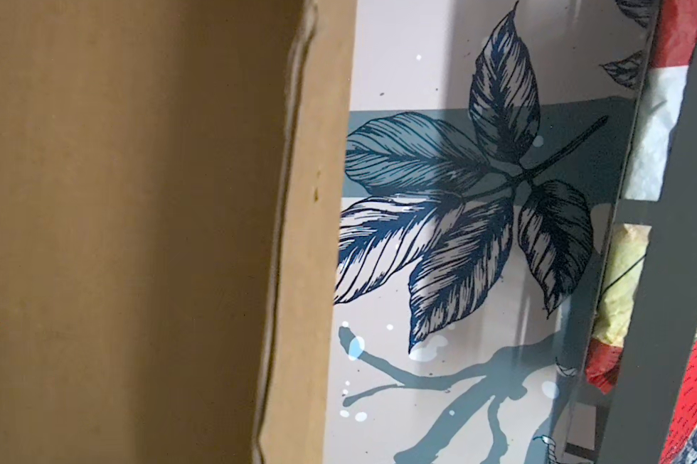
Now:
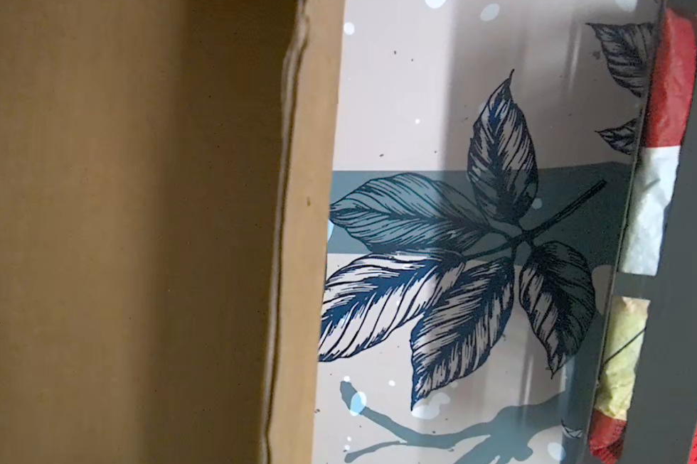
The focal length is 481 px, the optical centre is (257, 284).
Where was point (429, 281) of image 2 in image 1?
[428, 223]
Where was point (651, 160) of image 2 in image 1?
[658, 81]
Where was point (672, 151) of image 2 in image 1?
[680, 71]
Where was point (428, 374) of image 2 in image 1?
[426, 317]
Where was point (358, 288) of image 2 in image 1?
[357, 232]
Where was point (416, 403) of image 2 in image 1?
[413, 346]
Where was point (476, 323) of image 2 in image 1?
[474, 265]
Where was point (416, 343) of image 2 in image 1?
[414, 286]
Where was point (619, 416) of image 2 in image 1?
[616, 343]
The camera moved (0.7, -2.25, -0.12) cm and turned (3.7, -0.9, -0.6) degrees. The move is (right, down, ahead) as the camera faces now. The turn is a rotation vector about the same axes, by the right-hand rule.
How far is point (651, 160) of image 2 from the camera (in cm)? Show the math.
In image 1: (658, 81)
Lens distortion: small, but non-square pixels can throw off triangulation
Depth: about 29.6 cm
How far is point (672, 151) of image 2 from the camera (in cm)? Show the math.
In image 1: (680, 71)
Lens distortion: small, but non-square pixels can throw off triangulation
Depth: about 29.2 cm
